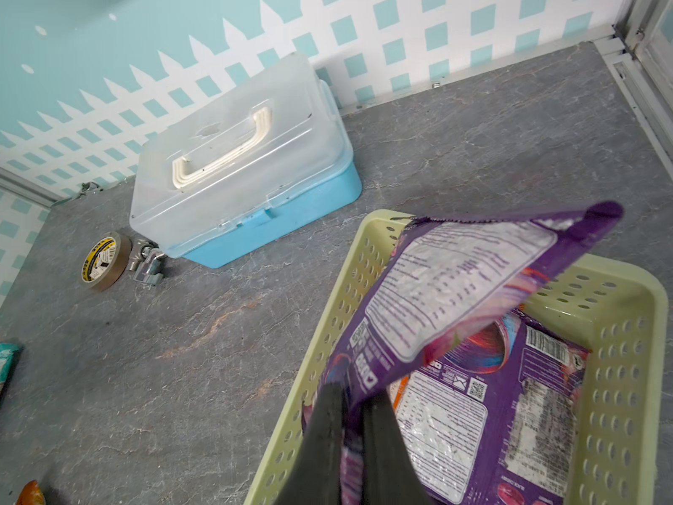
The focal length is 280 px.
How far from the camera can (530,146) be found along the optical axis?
31.4 centimetres

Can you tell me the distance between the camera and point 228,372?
35.8 centimetres

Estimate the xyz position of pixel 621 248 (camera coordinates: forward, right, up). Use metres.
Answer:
(0.244, 0.261, 0.004)

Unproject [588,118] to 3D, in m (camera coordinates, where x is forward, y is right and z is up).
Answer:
(0.299, 0.285, 0.140)

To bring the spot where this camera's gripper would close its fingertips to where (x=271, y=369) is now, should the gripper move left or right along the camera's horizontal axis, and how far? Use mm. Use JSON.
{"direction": "left", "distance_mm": 81}

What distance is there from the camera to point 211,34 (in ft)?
1.333

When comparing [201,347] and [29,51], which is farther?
[29,51]

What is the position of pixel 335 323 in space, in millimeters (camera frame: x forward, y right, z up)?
(248, 0, -57)

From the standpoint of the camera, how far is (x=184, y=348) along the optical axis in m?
0.399

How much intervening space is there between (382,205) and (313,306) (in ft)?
0.482

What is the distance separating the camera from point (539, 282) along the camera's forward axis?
78 millimetres

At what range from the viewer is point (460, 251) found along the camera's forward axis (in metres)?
0.095

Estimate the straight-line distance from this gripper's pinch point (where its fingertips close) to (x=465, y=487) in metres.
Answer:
0.158

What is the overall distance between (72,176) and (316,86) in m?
0.721

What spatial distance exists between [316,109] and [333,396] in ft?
0.834

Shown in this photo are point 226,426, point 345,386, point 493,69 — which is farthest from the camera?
point 493,69

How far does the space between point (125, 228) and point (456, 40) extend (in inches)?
25.80

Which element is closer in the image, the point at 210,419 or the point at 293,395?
the point at 293,395

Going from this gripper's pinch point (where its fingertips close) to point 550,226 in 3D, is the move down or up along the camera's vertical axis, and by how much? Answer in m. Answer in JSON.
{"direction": "up", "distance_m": 0.055}

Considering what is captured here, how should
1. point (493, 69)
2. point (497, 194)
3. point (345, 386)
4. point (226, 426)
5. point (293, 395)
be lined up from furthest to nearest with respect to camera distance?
point (493, 69) → point (226, 426) → point (497, 194) → point (293, 395) → point (345, 386)

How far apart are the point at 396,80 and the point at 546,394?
0.437 m

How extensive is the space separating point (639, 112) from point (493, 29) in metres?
0.207

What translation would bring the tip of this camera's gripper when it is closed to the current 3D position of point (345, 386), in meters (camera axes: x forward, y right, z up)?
(0.001, -0.003, 0.005)

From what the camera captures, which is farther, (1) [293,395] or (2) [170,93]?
(2) [170,93]

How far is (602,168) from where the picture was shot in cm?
27.5

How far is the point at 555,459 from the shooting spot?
191mm

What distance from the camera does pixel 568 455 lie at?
193 mm
